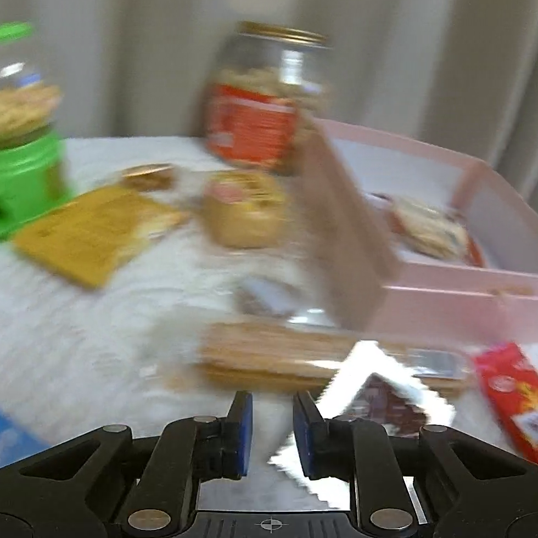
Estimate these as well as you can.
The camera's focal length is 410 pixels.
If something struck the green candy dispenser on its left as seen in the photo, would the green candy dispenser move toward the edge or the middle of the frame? The middle.
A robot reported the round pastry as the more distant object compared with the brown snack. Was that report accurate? Yes.
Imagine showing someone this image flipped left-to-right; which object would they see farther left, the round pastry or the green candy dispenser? The round pastry.
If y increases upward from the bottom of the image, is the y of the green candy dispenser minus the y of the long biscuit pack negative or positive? Positive.
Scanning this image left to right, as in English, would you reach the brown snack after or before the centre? After.
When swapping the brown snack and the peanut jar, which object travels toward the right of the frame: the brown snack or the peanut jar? The peanut jar.
